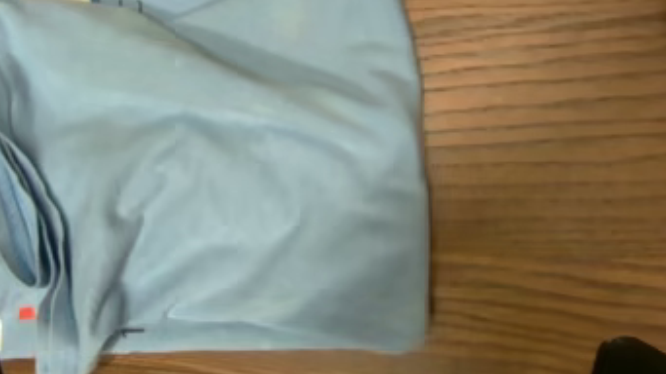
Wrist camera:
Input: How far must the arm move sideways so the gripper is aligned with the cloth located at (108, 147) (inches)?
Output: left by 4.2
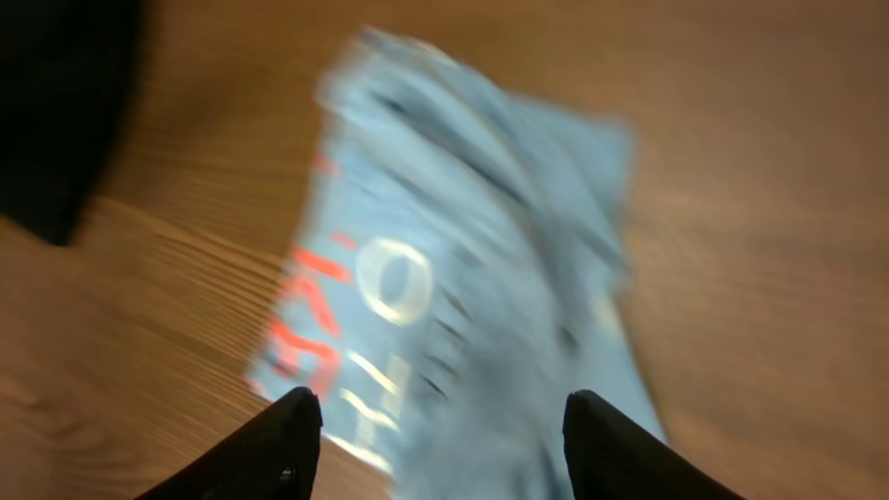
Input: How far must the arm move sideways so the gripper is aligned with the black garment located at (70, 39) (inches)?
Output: left by 11.3
